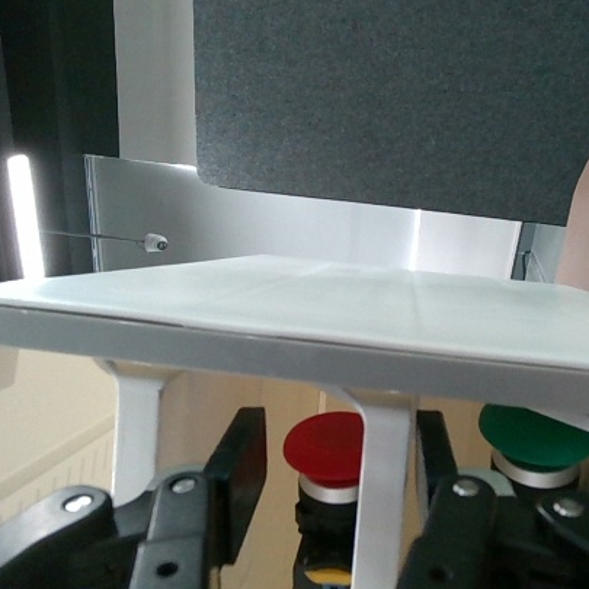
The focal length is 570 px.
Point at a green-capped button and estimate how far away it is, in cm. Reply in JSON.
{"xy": [528, 437], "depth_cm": 17.7}
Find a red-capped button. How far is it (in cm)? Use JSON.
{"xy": [325, 444], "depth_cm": 19.5}
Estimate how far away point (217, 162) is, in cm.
269.1
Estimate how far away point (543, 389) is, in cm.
13.8
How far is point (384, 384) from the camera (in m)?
0.139
